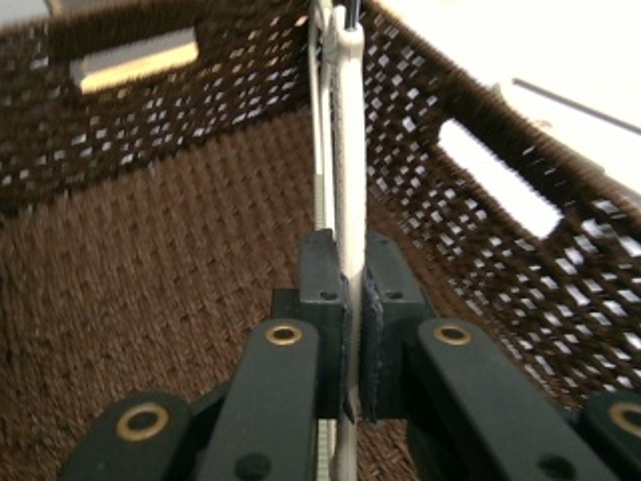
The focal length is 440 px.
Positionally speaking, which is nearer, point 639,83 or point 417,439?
point 417,439

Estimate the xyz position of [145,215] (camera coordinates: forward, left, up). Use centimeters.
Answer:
(29.2, 12.0, 1.7)

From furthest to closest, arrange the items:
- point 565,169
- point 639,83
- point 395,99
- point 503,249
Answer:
1. point 639,83
2. point 395,99
3. point 503,249
4. point 565,169

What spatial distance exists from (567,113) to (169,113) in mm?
336

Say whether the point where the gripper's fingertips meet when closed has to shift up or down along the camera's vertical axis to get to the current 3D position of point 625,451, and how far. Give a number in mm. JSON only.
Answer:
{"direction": "down", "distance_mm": 17}

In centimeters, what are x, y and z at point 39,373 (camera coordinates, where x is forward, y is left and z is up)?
(23.0, 15.5, -7.3)

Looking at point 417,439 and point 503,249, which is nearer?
point 417,439

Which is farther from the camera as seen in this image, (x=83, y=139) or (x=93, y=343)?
(x=83, y=139)

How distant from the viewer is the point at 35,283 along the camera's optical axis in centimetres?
26.0

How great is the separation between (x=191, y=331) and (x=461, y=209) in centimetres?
17.1

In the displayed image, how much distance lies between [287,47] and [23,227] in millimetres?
224

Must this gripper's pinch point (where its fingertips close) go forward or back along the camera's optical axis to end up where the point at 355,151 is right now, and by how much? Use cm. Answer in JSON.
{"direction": "back", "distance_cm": 2.8}

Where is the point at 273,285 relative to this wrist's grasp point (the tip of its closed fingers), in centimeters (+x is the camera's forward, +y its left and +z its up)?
(15.7, 3.4, -2.1)

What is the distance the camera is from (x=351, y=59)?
84mm

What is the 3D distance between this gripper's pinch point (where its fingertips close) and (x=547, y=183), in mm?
128

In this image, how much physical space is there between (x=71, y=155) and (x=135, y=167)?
0.044 meters

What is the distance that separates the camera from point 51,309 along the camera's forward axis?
25.1cm

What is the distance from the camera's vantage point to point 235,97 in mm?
326

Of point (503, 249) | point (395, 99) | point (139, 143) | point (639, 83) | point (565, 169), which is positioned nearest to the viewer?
point (565, 169)

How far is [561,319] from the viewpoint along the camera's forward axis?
8.65 inches

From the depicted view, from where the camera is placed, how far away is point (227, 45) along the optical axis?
292mm

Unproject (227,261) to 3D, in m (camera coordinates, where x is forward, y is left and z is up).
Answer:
(0.278, 0.060, -0.014)

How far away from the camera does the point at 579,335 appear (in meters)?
0.214

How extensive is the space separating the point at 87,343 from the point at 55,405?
0.035 metres

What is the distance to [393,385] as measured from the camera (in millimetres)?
82

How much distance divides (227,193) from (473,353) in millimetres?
260

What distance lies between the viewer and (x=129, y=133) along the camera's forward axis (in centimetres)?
29.7
